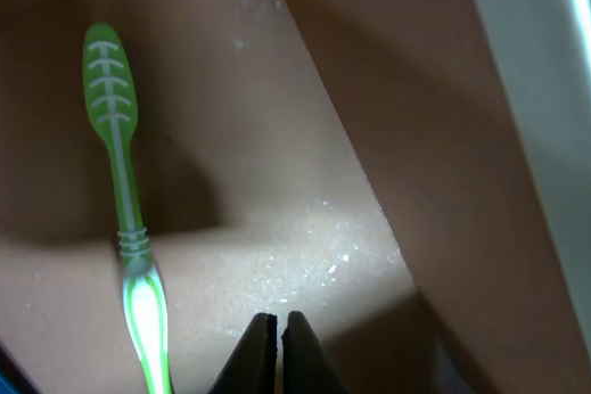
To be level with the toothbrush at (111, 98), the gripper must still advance 3 cm.
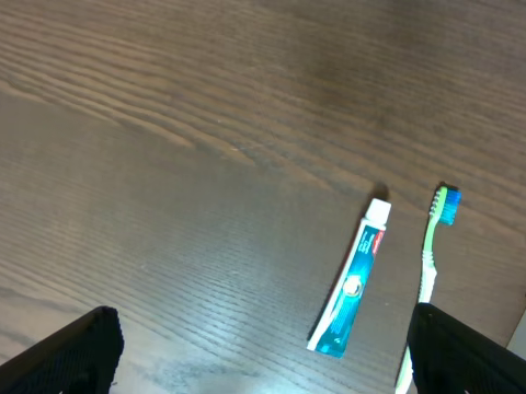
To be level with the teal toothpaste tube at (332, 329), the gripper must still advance 16 cm.
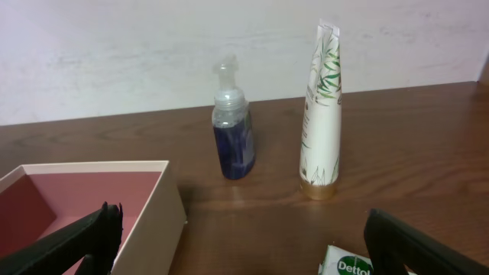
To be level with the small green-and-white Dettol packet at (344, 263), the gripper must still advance 8 cm.
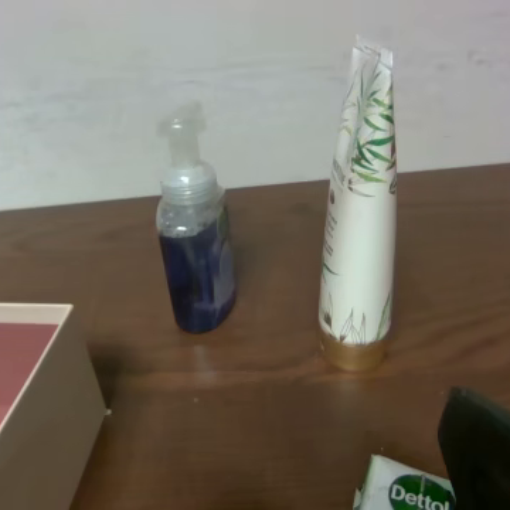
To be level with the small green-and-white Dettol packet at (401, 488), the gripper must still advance 8 cm.
